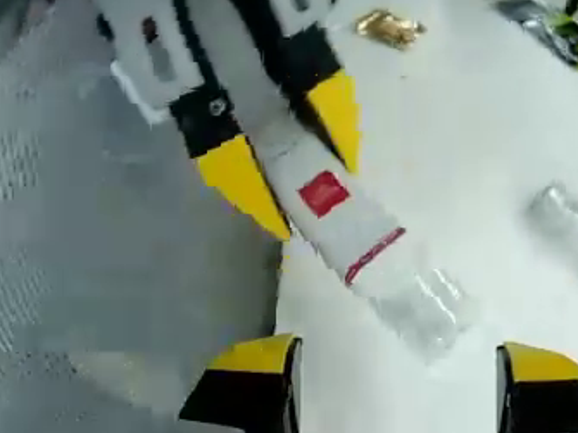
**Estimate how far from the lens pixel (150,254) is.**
22.9cm.

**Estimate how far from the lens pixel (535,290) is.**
18.7cm.

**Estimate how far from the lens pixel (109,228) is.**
24.1cm.

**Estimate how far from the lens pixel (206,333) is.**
20.3cm.

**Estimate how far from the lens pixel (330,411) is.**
17.5cm.

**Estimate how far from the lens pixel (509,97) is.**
26.8cm.

